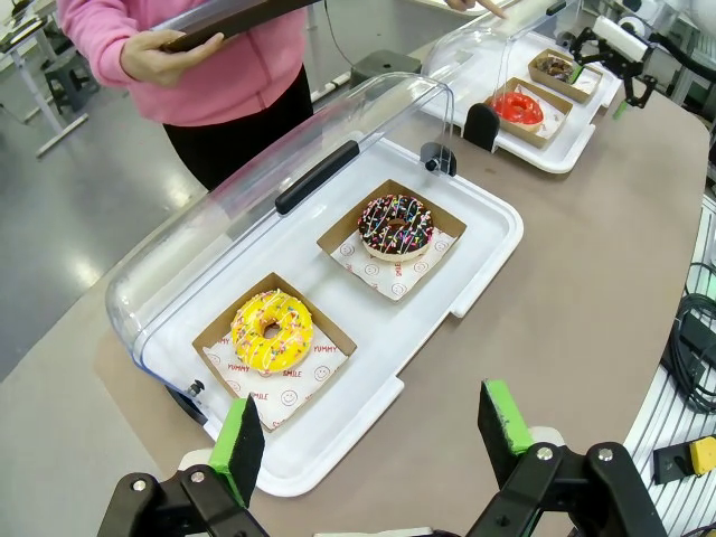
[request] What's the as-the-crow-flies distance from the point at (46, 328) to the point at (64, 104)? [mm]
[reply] Best guess: 2007 millimetres.
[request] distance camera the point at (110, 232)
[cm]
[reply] Approximately 165.6 centimetres.
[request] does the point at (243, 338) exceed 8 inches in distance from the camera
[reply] yes
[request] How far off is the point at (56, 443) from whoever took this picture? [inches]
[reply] About 16.4 inches from the camera.
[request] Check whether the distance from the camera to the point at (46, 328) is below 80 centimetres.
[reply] no
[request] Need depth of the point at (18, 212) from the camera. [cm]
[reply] About 180.9 centimetres from the camera.
